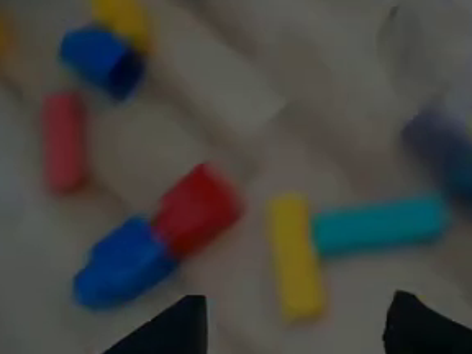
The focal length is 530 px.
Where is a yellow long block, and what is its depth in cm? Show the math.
Pixel: (302, 295)
Endpoints: (283, 196), (306, 317)
Apparent size = sqrt((306 - 283)^2 + (317 - 196)^2) = 123 px
Real size ≈ 7.5 cm
Distance = focal length * real size / apparent size = 530 * 7.5 / 123 = 32.3 cm
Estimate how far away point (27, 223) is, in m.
0.37
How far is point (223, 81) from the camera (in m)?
0.38
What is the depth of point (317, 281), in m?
0.31
